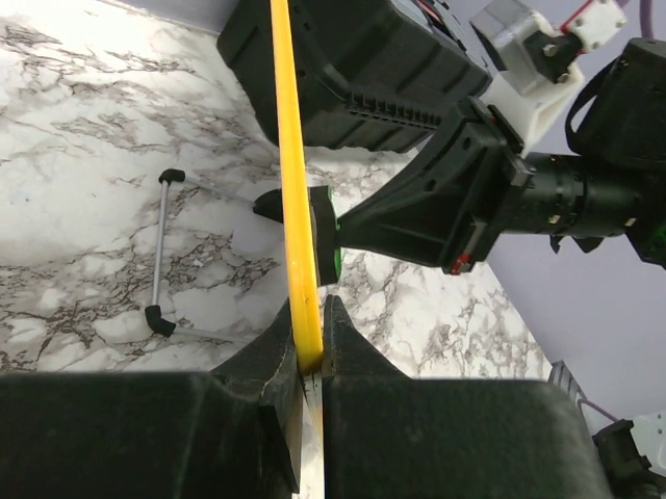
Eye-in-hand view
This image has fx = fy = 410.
### If I'm looking through this camera, how far away is the surface at <569, 187>?
about 25.4 centimetres

### If I'm looking through this camera, how far away is the surface at <78, 220>?
about 29.2 centimetres

### If I'm looking through this camera, how far away is the surface at <118, 285>?
about 28.9 centimetres

### If I'm looking through this camera, how far away is the surface at <514, 109>?
about 23.1 centimetres

### If I'm looking through this camera, how far away is the surface at <379, 73>?
about 46.4 centimetres

